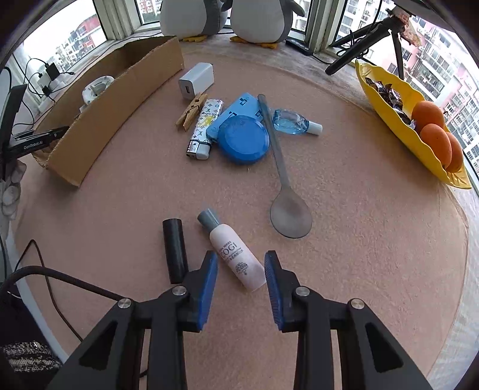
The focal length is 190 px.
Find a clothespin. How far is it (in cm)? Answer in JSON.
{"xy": [190, 111], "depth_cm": 18.4}
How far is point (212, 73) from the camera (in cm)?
19.7
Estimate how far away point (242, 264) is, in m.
0.13
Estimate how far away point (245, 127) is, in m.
0.16
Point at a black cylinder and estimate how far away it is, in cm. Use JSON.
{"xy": [175, 250], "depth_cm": 13.4}
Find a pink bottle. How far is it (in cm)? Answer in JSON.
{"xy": [236, 255], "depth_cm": 12.8}
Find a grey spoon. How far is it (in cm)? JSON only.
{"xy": [287, 207], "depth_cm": 15.2}
